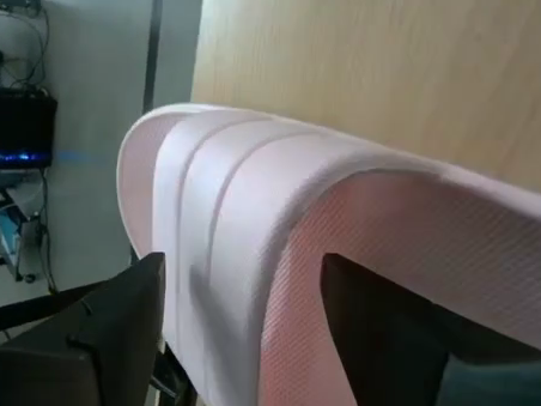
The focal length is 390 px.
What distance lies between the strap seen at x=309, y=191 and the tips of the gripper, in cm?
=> The separation between the fingertips and the strap seen at x=309, y=191 measures 3.1 cm.
